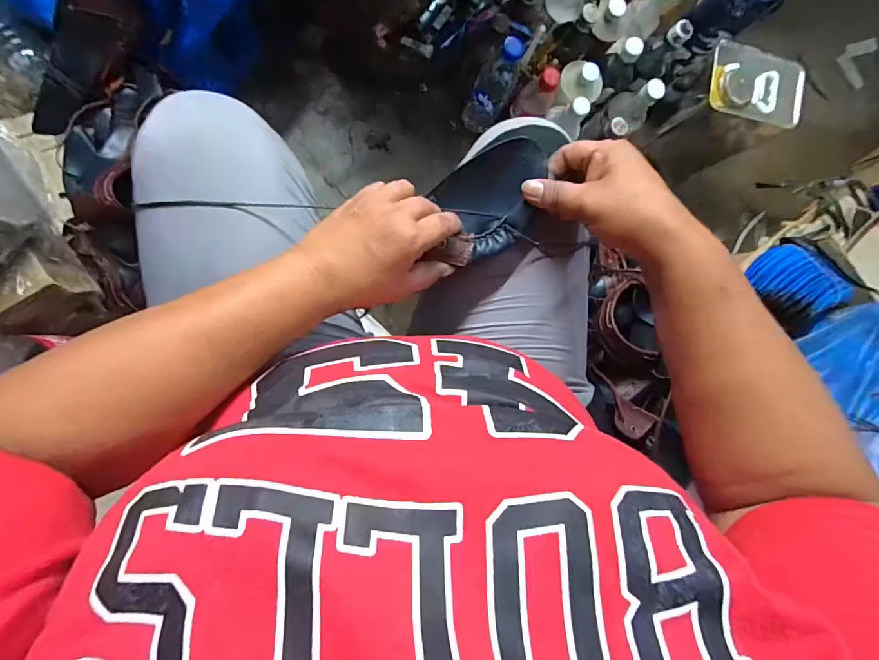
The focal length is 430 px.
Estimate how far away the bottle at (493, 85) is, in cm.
73.0
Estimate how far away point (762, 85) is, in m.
0.657
